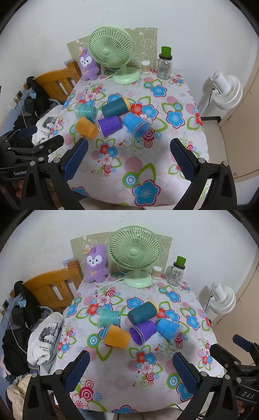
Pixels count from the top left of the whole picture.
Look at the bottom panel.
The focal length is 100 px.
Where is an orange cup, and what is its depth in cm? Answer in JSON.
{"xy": [117, 336], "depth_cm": 29.5}
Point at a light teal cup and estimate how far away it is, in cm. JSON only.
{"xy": [108, 317], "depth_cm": 33.5}
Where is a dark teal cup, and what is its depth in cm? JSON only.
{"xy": [142, 312], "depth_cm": 35.8}
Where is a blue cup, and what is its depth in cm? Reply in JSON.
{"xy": [168, 328], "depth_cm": 31.8}
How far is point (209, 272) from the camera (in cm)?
56.2
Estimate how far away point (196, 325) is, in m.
0.39
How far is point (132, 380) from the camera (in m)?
0.28
